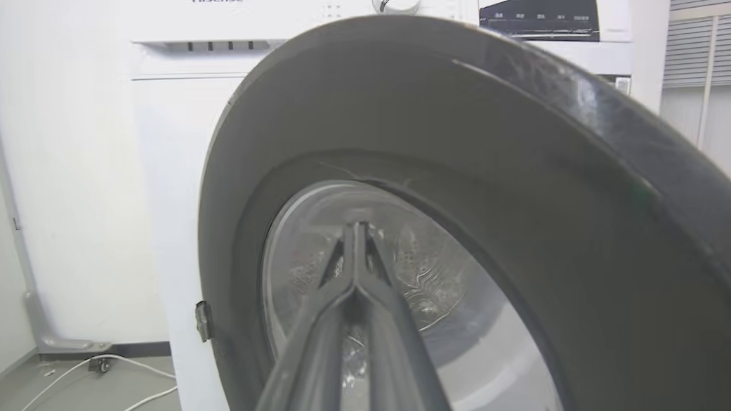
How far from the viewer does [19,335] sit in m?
0.926

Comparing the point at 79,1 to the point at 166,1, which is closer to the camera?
the point at 166,1

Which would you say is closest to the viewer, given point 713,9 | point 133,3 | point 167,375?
point 133,3

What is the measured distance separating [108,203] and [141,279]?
9.49 inches

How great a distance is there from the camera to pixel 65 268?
3.193 ft

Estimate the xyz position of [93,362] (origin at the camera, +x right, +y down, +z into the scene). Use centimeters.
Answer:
(-82.2, 47.6, 99.9)

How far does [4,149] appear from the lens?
2.901 feet

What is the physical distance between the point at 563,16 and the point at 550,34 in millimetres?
27

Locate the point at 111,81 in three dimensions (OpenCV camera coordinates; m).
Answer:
(-0.658, -0.322, 0.877)

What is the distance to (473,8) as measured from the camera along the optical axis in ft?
1.344

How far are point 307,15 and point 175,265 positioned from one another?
0.336 metres

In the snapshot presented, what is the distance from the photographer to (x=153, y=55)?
1.246ft

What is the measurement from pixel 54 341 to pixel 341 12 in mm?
1265

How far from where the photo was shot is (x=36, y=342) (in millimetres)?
979

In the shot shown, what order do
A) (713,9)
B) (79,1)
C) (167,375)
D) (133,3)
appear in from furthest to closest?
(713,9), (167,375), (79,1), (133,3)

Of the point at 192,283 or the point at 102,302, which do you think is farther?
the point at 102,302

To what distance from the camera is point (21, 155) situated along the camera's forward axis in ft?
2.929

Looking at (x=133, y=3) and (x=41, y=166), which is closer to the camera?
(x=133, y=3)

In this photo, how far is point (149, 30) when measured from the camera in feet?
1.233

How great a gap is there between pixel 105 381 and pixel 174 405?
10.87 inches

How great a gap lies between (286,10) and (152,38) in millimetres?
151

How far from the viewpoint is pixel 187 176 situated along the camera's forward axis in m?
0.405

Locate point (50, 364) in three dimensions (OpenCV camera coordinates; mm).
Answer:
(-973, 491, 1007)
